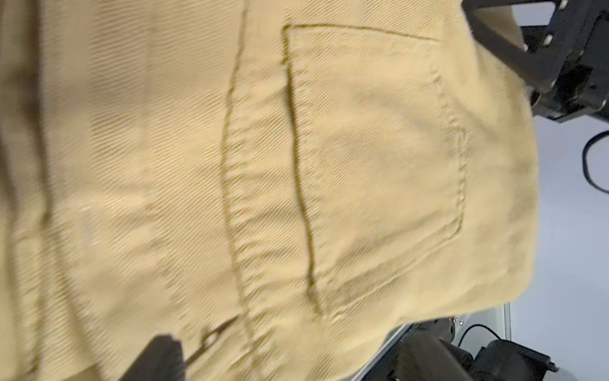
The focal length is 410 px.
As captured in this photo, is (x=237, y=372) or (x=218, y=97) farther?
(x=237, y=372)

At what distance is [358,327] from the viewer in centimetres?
21.1

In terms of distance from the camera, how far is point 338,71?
0.604 feet

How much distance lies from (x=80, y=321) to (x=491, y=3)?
0.252m

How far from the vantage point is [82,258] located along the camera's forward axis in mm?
132

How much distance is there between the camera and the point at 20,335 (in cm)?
13.0

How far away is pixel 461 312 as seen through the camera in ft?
0.900

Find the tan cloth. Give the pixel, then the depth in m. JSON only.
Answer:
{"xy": [267, 141], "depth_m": 0.172}

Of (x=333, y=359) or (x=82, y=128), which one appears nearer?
(x=82, y=128)

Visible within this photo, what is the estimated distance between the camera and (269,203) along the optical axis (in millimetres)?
177

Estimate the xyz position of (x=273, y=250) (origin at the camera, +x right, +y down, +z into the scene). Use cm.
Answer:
(-1.4, 2.3, 18.0)

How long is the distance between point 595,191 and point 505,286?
0.441 metres

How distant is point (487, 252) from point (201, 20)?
222 mm

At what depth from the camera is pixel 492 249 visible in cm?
27.6

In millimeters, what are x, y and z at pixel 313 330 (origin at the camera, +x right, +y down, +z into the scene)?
(3, 57, 196)

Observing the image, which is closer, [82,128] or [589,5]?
[82,128]

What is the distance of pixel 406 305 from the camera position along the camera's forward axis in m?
0.234

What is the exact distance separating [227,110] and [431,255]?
144mm
